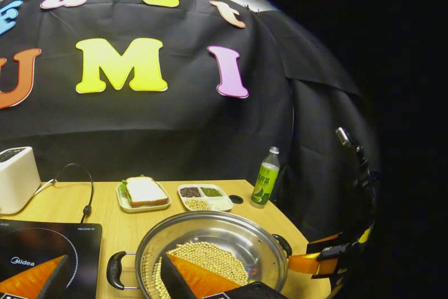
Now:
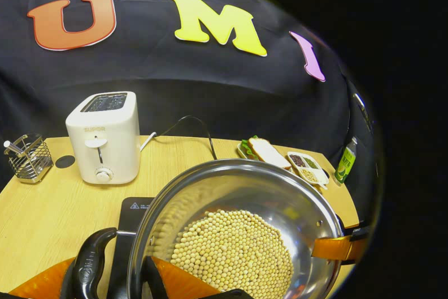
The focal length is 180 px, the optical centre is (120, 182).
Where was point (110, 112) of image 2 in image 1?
[0, 163]
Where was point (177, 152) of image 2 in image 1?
[64, 194]
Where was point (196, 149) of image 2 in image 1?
[81, 191]
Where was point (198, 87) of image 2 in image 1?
[93, 136]
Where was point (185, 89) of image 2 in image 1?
[81, 140]
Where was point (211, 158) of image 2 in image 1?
[90, 197]
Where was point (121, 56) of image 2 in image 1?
[34, 115]
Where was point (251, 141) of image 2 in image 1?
[128, 181]
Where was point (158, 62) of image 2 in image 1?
[60, 118]
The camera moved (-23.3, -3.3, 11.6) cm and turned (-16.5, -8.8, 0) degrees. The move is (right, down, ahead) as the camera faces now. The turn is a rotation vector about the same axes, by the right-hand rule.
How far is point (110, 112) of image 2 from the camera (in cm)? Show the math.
Match in image 1: (0, 163)
Lens distortion: too large to triangulate
Depth ≈ 27.4 cm
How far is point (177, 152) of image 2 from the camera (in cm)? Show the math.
Match in image 1: (64, 194)
Lens distortion: too large to triangulate
Depth ≈ 43.6 cm
